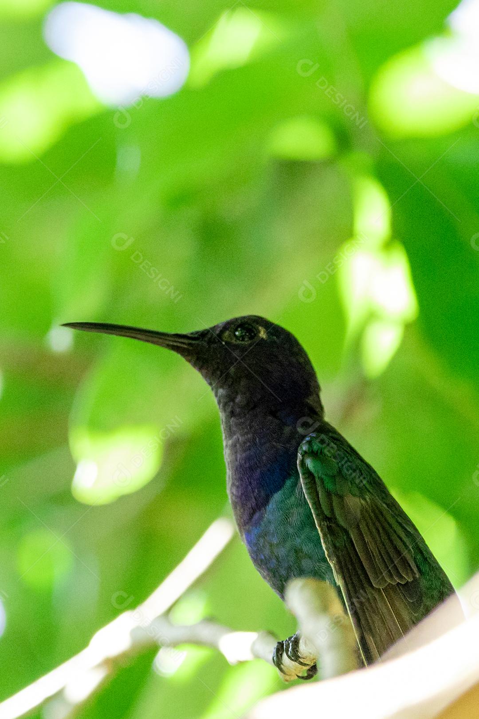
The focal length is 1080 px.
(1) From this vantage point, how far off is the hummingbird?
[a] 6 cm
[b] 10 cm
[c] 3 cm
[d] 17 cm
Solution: d
